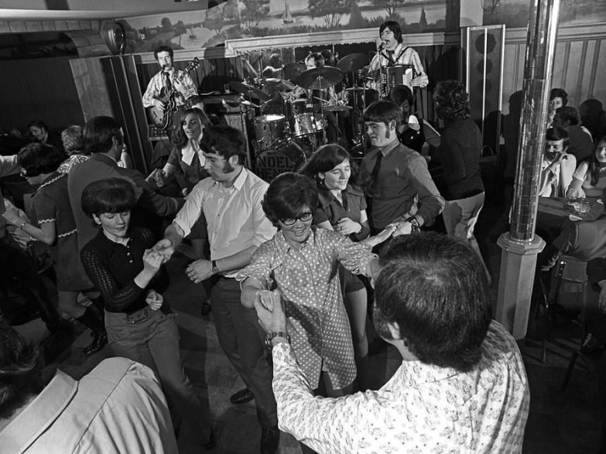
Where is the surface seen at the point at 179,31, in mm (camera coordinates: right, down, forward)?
(-2415, -3826, 9046)

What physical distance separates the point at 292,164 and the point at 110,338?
3.87 meters

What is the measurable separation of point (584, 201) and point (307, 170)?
8.04 ft

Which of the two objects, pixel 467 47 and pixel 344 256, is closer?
pixel 344 256

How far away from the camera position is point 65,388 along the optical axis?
123cm

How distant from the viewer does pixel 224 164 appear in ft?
8.72

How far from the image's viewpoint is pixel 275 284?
227 centimetres

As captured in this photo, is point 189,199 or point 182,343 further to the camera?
point 182,343

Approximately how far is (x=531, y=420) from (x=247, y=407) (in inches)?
73.8

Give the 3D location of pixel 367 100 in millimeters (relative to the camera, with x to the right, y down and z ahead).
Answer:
(1020, -1998, 7236)

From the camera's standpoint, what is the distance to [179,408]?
269cm

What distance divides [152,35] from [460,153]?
7.69 meters

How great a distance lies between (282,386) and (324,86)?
19.7 ft

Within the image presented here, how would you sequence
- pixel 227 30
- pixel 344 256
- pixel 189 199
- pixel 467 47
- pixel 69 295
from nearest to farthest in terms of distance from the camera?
1. pixel 344 256
2. pixel 189 199
3. pixel 69 295
4. pixel 467 47
5. pixel 227 30

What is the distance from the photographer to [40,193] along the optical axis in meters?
3.42

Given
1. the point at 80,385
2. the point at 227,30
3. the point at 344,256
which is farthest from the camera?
the point at 227,30

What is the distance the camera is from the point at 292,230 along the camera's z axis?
2171 mm

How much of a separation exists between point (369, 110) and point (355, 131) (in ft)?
14.7

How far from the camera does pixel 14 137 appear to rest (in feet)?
28.3

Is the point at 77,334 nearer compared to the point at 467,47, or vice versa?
the point at 77,334

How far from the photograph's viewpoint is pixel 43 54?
11277 millimetres

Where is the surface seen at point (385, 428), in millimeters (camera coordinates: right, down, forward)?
(206, 507, 1144)

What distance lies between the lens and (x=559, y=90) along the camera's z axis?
568cm
